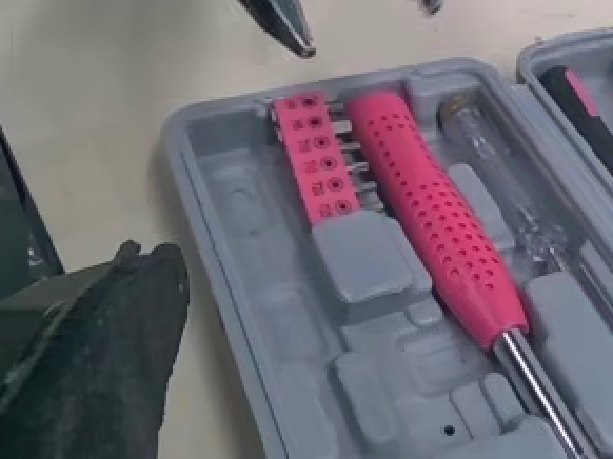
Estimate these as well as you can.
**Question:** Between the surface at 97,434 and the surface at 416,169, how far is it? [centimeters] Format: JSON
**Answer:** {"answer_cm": 19}

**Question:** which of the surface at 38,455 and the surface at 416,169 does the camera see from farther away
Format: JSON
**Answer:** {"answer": "surface at 416,169"}

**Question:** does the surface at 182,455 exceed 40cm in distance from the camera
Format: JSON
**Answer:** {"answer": false}

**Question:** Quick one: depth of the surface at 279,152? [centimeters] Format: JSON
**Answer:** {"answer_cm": 28}

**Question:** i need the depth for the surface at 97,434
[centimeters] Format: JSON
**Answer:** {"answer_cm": 7}

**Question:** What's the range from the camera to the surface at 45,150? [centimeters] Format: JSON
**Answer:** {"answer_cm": 28}

